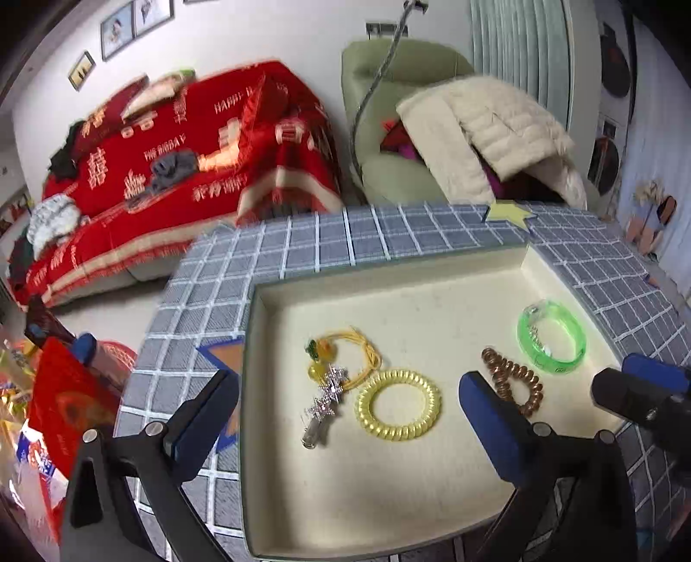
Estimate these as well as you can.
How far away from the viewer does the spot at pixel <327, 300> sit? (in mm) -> 244 millimetres
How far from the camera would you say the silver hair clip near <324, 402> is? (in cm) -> 16.6 centimetres
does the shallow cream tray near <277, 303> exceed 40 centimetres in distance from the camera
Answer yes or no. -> No
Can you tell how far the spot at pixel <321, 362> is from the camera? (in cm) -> 18.9 centimetres
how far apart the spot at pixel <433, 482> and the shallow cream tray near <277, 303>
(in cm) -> 19.2 centimetres
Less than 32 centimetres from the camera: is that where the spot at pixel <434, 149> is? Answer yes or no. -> No
